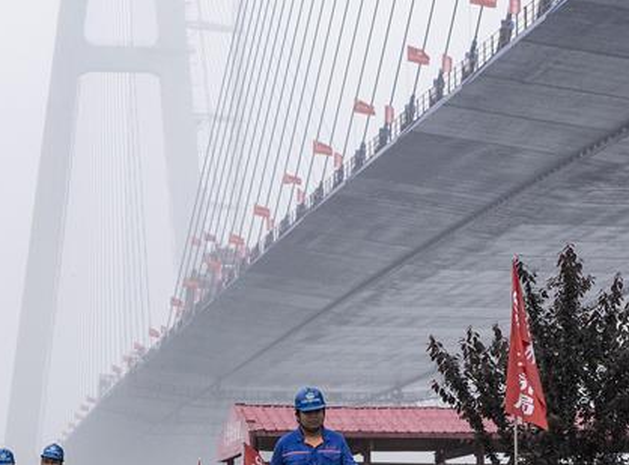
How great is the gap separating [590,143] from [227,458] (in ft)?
58.5

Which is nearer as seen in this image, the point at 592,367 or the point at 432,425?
the point at 592,367

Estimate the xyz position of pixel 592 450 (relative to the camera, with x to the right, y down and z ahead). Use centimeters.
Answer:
(254, 200, 1994)

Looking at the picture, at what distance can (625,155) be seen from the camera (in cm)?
5427

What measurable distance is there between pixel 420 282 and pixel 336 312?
5201 mm

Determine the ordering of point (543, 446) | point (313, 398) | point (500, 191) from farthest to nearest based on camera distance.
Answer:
point (500, 191) → point (543, 446) → point (313, 398)

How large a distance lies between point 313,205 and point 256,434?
27408mm

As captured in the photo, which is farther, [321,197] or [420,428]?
[321,197]

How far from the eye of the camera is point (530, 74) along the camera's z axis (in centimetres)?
4747

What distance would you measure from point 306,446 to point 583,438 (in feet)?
23.8

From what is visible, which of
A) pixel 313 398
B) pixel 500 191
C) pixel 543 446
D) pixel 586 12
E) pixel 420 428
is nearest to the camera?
pixel 313 398

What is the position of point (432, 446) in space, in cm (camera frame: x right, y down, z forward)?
(195, 354, 3597)

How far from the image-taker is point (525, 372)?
1854cm

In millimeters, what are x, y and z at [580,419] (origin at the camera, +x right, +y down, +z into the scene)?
(2516, 1768, 20635)

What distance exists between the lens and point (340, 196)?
60223 mm

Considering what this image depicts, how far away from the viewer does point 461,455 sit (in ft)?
123

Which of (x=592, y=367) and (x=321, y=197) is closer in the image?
(x=592, y=367)

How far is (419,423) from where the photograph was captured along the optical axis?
3642cm

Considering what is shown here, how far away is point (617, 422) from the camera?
788 inches

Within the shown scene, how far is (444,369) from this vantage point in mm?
21525

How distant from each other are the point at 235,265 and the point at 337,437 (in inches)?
2384

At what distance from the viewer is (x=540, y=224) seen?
2492 inches

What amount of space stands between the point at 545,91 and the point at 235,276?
83.0 ft
